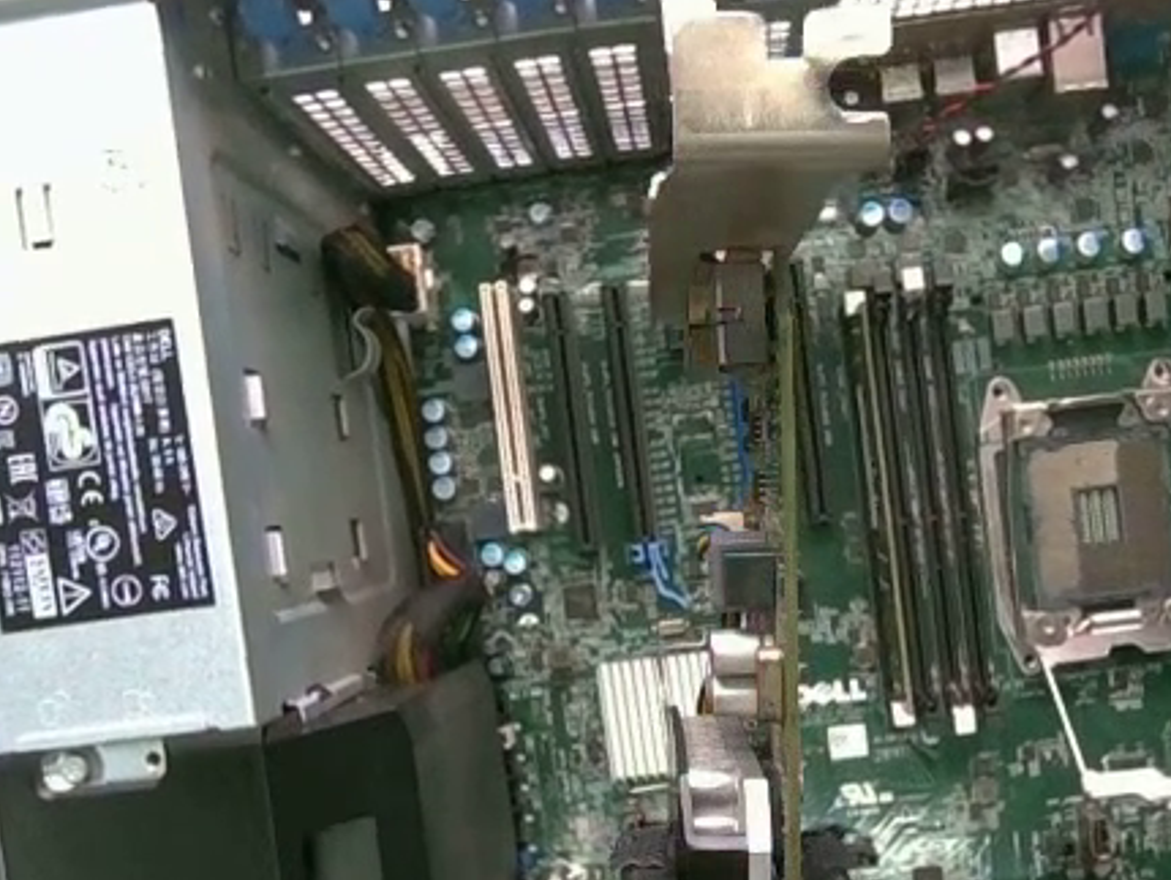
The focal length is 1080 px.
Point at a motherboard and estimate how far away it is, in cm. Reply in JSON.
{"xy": [1087, 595], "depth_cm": 37.6}
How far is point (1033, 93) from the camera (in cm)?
36.1
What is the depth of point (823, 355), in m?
0.380
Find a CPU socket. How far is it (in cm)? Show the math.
Pixel: (1093, 478)
Opposite edges: (1085, 396), (1112, 651)
Apparent size = sqrt((1112 - 1085)^2 + (651 - 396)^2) = 256 px
Real size ≈ 8.9 cm
Depth = focal length * real size / apparent size = 1080 * 8.9 / 256 = 37.5 cm
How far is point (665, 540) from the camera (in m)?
0.385
